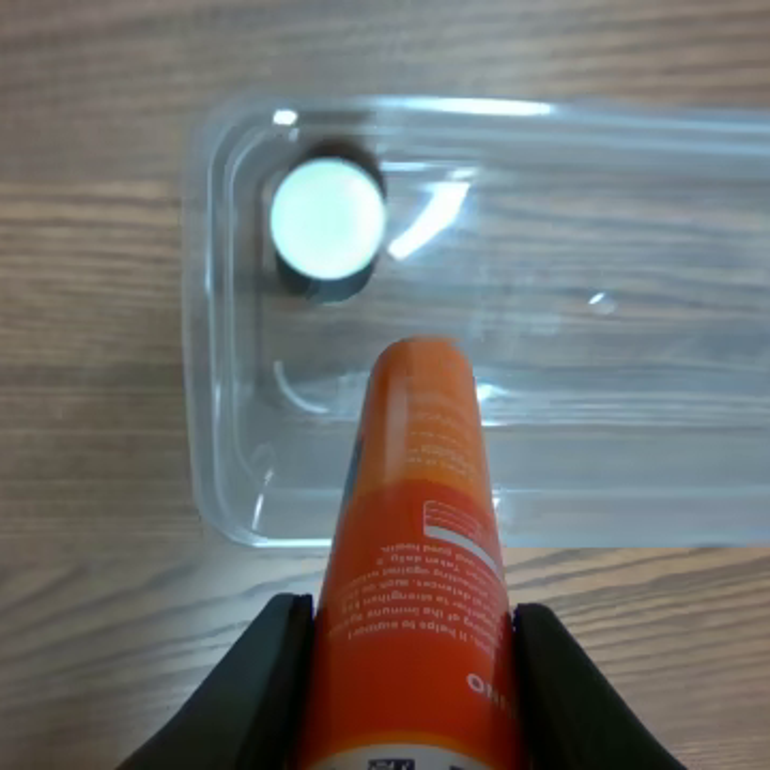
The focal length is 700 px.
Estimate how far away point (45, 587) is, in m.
0.306
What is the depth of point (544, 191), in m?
0.292
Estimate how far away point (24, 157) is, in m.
0.264
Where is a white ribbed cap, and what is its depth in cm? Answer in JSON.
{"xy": [326, 202], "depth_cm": 17.1}
